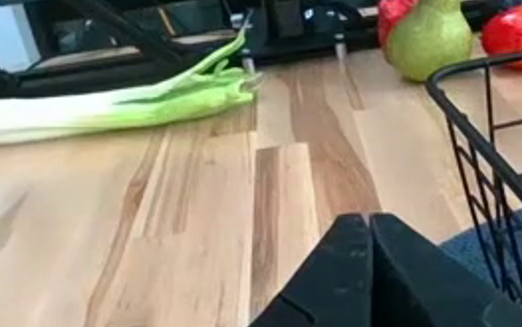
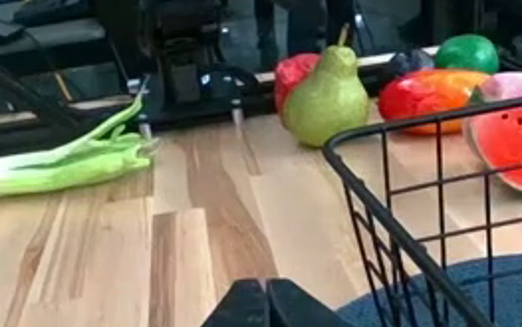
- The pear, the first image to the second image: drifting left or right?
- left
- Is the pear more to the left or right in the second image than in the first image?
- left
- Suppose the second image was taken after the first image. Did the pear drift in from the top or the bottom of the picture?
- the top
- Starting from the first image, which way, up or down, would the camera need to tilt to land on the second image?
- up
